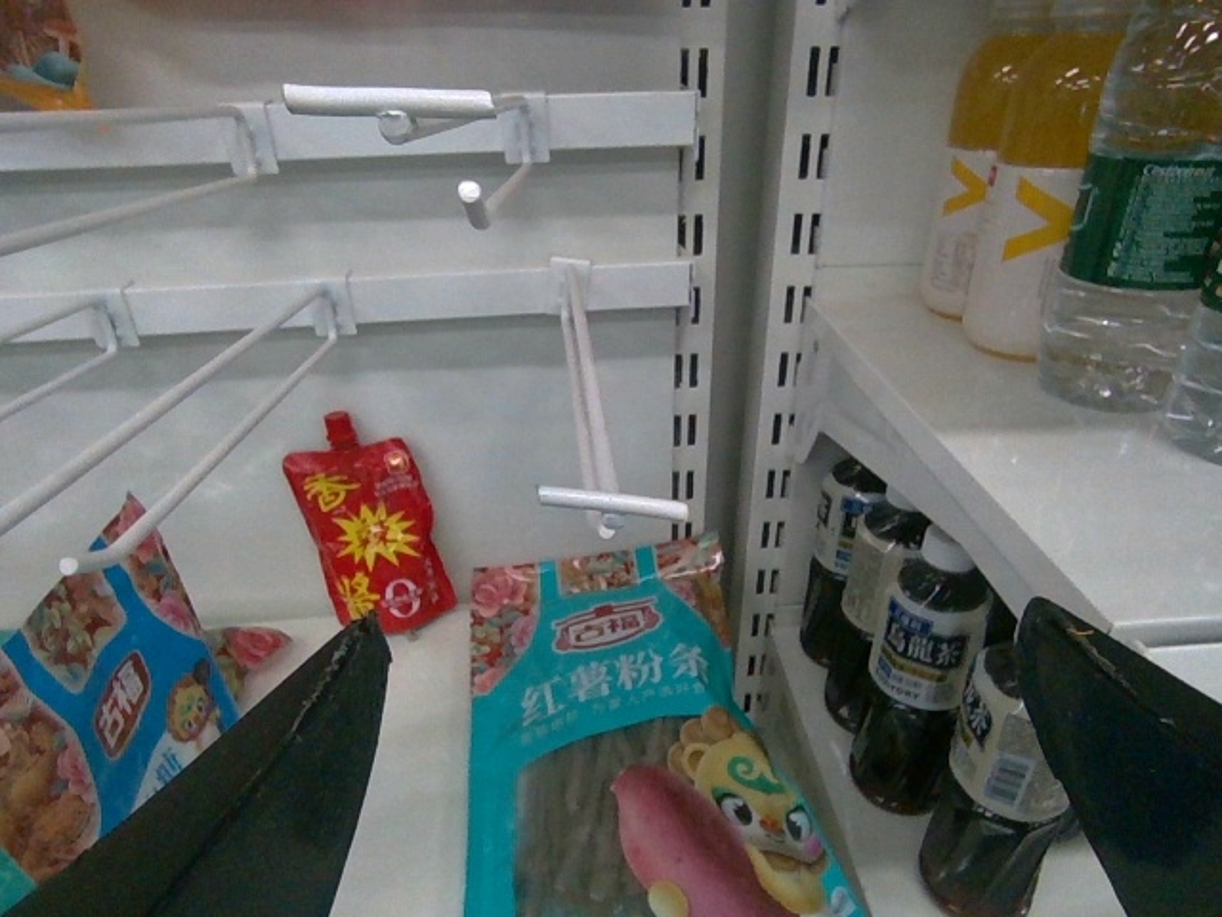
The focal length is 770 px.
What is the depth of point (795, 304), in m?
0.55
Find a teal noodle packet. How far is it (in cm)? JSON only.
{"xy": [631, 797], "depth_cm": 41.6}
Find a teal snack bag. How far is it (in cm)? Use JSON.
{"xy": [117, 698], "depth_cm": 31.7}
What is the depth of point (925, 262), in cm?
50.3
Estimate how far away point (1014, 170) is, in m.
0.39
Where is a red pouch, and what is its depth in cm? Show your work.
Pixel: (363, 497)
Endpoints: (316, 542), (429, 500)
Size in pixels = sqrt((429 - 316)**2 + (542 - 500)**2) = 121 px
Actual size ~ 9.0 cm
Distance = focal length * actual size / size in pixels = 770 * 9.0 / 121 = 57.3 cm
